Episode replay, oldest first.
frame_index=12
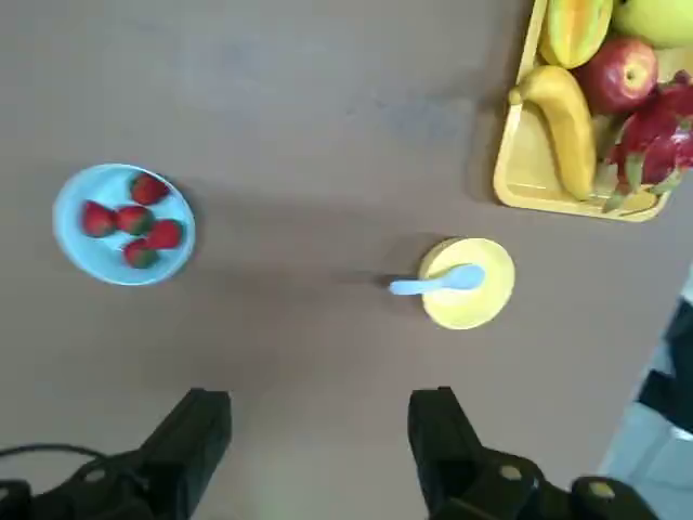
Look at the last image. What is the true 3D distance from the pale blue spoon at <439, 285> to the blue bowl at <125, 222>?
~34.9 cm
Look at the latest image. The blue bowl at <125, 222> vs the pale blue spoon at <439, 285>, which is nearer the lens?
the blue bowl
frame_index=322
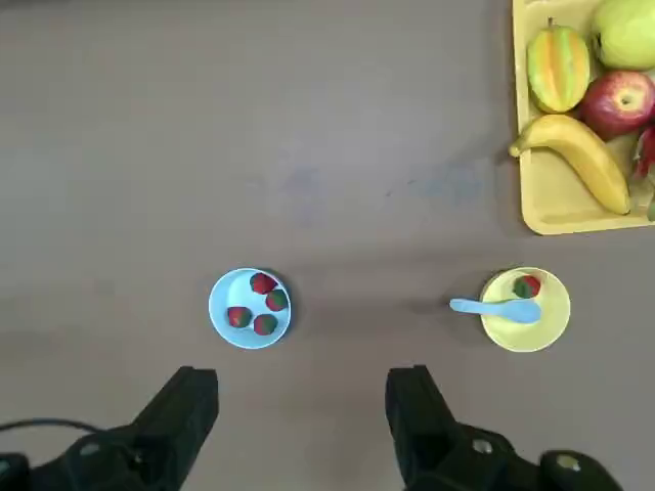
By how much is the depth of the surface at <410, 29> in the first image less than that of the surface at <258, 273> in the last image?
12.9 cm
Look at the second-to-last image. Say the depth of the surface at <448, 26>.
~45.5 cm
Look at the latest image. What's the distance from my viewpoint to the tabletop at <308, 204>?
~58.3 cm
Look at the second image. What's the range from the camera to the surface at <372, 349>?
~60.7 cm
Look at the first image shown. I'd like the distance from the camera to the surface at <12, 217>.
~41.8 cm
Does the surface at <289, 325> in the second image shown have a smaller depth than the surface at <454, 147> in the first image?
no
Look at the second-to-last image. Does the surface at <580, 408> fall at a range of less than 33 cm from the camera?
no
